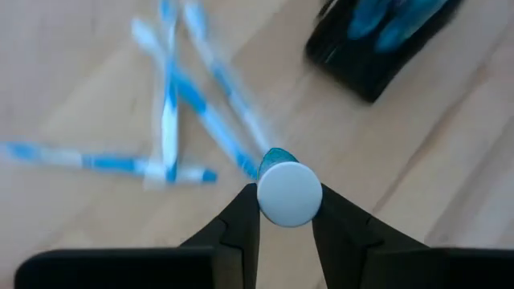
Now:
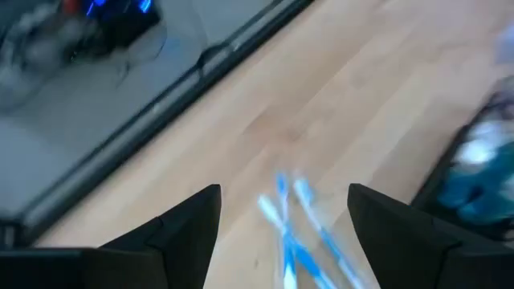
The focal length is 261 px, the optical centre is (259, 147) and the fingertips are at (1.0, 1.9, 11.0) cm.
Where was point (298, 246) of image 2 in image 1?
[183, 80]
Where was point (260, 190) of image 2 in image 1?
[138, 16]
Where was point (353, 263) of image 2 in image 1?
[248, 98]
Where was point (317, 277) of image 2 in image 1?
[203, 111]
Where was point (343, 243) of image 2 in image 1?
[238, 79]
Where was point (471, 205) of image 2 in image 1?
[389, 25]
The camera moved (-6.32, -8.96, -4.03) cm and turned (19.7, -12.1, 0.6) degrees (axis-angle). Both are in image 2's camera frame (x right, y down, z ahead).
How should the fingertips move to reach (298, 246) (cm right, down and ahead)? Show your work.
Match in image 1: (183, 80)
Lens distortion: small
With the camera's turn undone = (183, 80) rotated by (-19.7, 12.1, -0.6) degrees = (242, 173)
Parallax in y = 173 - 246 = -73 px
Pixels from centre = 173 - 147 = 26 px
Depth = (focal length · move down - pixels from centre · move ahead) / parallax = (261 · (-8.96) - 26 · (-4.03)) / (-73) = (-2338.56 - (-104.78)) / (-73) = -2233.78 / (-73) = 30.6 cm
Right of the camera = (x - centre x) · depth / focal length = (298 - 259) · 30.6 / 261 = 4.6 cm
Down from the camera = (y - centre y) · depth / focal length = (246 - 147) · 30.6 / 261 = 11.6 cm
Offset = (right, down, depth) - fingertips = (4.6, 11.6, 30.6) - (1.0, 1.9, 11.0) = (3.6, 9.7, 19.6) cm
If I closed now, would that point be between the fingertips? no
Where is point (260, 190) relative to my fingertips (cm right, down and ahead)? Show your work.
Match in image 1: (138, 16)
Lens distortion: small
With the camera's turn undone = (138, 16) rotated by (-19.7, 12.1, -0.6) degrees = (208, 121)
Parallax in y = 121 - 190 = -69 px
Pixels from centre = 121 - 147 = -26 px
Depth = (focal length · move down - pixels from centre · move ahead) / parallax = (261 · (-8.96) - (-26) · (-4.03)) / (-69) = (-2338.56 - 104.78) / (-69) = -2443.34 / (-69) = 35.4 cm
Right of the camera = (x - centre x) · depth / focal length = (260 - 259) · 35.4 / 261 = 0.1 cm
Down from the camera = (y - centre y) · depth / focal length = (190 - 147) · 35.4 / 261 = 5.8 cm
Offset = (right, down, depth) - fingertips = (0.1, 5.8, 35.4) - (1.0, 1.9, 11.0) = (-0.9, 3.9, 24.4) cm
If I closed now, would that point be between the fingertips? no
